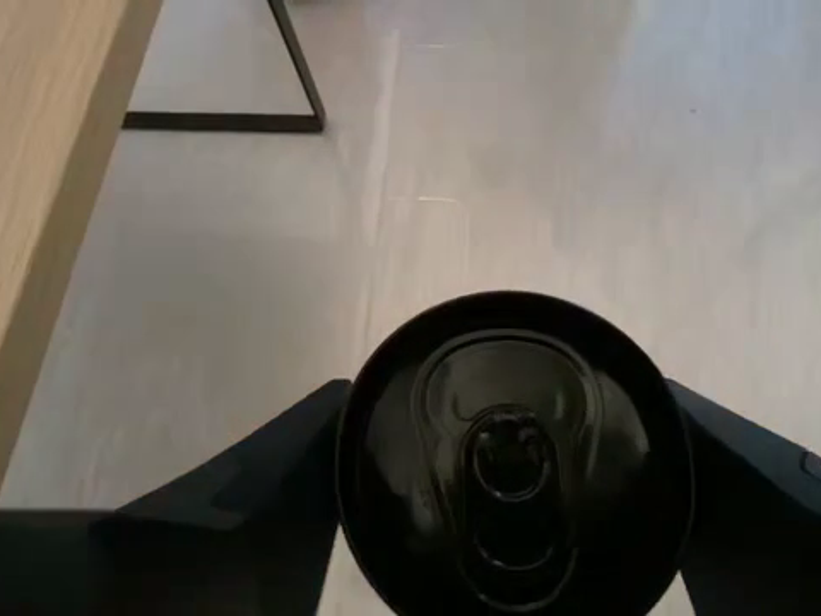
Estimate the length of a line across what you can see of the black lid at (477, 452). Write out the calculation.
True size ≈ 5.2 cm
Endpoints: (339, 454), (686, 451)
Size in pixels = √((686 − 339)² + (454 − 451)²) = 347 px
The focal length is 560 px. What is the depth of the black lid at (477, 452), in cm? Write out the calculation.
Depth = focal length × true size ÷ size in pixels = 560 × 5.2 ÷ 347 = 8.4 cm
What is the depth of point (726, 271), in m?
0.25
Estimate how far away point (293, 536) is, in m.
0.08
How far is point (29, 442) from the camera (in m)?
0.25
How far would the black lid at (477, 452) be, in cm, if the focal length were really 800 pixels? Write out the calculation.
Depth = focal length × true size ÷ size in pixels = 800 × 5.2 ÷ 347 = 12.0 cm
